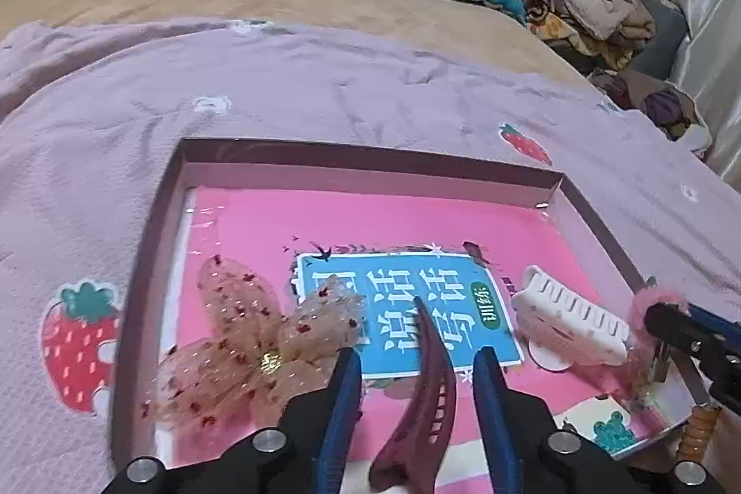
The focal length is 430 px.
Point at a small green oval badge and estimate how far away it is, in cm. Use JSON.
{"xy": [486, 303], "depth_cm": 25.9}
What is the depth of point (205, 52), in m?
0.38
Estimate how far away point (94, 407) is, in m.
0.15
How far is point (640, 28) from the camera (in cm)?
145.5
